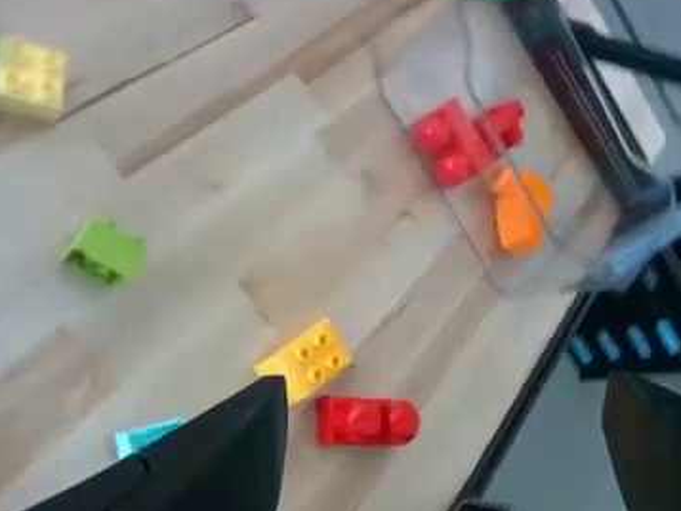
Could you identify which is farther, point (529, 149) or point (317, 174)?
point (529, 149)

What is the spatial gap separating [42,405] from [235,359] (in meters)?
0.107

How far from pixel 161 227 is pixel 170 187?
1.06 inches

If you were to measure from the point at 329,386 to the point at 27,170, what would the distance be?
217mm

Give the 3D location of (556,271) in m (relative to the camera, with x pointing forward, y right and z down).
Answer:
(0.579, 0.208, 0.016)

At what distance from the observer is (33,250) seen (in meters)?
0.337

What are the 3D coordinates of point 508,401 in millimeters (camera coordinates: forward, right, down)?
(505, 142, 123)

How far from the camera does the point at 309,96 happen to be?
0.465 m

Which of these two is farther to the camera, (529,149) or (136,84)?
(529,149)

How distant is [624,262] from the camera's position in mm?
606

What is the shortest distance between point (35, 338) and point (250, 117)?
196 millimetres

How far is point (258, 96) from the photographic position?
0.438 metres

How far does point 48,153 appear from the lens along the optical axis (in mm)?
353

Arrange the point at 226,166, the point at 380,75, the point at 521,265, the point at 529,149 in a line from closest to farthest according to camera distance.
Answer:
the point at 226,166
the point at 380,75
the point at 521,265
the point at 529,149

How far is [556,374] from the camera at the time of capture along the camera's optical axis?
599 mm

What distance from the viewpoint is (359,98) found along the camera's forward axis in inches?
19.34

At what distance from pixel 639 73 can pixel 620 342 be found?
0.351 meters

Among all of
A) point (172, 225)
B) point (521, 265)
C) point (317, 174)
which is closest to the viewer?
point (172, 225)

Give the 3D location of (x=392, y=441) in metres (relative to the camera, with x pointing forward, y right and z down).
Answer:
(0.396, 0.034, 0.121)

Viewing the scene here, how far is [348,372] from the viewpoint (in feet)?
1.395

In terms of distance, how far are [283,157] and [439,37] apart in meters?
0.222

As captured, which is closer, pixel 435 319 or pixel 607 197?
pixel 435 319

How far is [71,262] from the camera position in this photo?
0.343 meters
